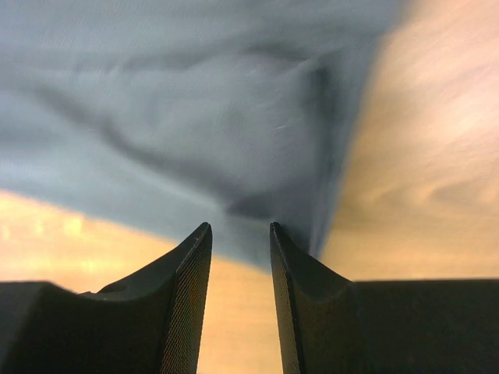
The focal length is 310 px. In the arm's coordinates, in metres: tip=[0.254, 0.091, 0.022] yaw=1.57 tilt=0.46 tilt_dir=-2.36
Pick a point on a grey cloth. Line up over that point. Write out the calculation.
Grey cloth: pixel (160, 117)
Spot straight below the gripper: (249, 212)
Gap right in the picture: about -0.045 m
Gap up in the picture: about 0.047 m
Picture right, in the arm's axes = (cos(yaw), sin(yaw)) = (cos(1.57), sin(1.57)) = (0.001, 1.000)
Picture up, in the arm's axes = (-sin(yaw), cos(yaw)) = (-1.000, 0.001)
Move = gap right * picture right + gap up * picture up = -0.045 * (0.001, 1.000) + 0.047 * (-1.000, 0.001) = (-0.047, -0.045) m
Goal = tip + move = (0.254, 0.091) + (-0.047, -0.045) = (0.207, 0.046) m
Distance to move = sqrt((-0.047)^2 + (-0.045)^2) = 0.065 m
Lined up already (within 0.02 m)? 0.065 >= 0.02, so no
